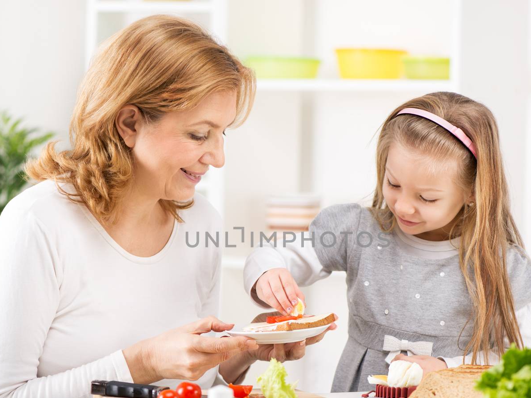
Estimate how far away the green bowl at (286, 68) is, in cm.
369.7
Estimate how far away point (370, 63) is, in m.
3.625
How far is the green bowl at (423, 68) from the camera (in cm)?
354.0
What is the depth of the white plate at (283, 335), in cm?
236.7
